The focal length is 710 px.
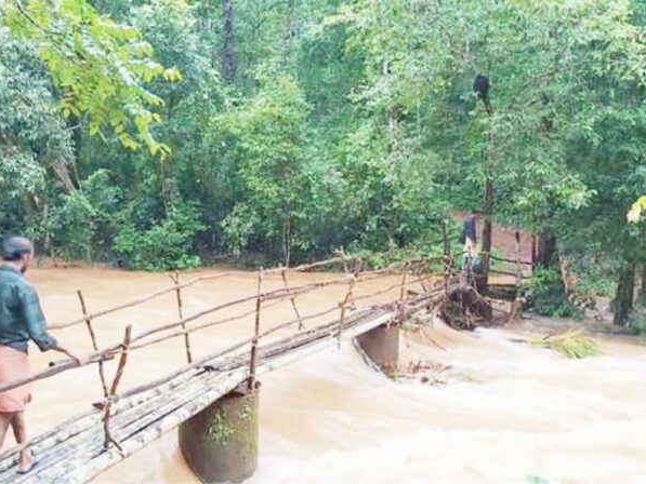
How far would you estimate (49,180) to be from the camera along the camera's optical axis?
16711 mm

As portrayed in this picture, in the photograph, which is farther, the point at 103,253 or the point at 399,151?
the point at 103,253

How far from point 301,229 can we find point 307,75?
17.1 feet

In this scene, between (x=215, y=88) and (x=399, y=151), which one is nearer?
(x=399, y=151)

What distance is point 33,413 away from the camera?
6.33 metres

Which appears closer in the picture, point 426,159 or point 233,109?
point 426,159

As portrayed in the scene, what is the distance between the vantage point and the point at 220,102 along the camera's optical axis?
56.6ft

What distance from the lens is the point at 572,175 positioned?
11.1 meters

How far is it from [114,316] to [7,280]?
8079 mm

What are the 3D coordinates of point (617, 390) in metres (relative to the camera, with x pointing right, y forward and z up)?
(3.55, 8.64, -1.79)

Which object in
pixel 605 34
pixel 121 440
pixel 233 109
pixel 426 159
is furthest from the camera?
pixel 233 109

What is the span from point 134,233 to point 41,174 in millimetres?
3123

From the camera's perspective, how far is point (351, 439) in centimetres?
635

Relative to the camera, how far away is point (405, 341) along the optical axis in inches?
398

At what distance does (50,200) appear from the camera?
16743 millimetres

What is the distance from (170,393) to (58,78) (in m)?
2.31

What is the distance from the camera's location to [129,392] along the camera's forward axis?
14.3 ft

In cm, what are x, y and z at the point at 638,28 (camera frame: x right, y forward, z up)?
(464, 1055, 314)

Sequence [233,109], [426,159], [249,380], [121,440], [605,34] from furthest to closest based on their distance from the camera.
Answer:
[233,109] > [426,159] > [605,34] > [249,380] > [121,440]

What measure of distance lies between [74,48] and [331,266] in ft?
46.3

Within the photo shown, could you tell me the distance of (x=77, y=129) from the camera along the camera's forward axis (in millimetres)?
17353

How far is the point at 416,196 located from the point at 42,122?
769 cm

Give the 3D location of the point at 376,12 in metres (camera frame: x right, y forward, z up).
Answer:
(0.84, 11.25, 3.65)
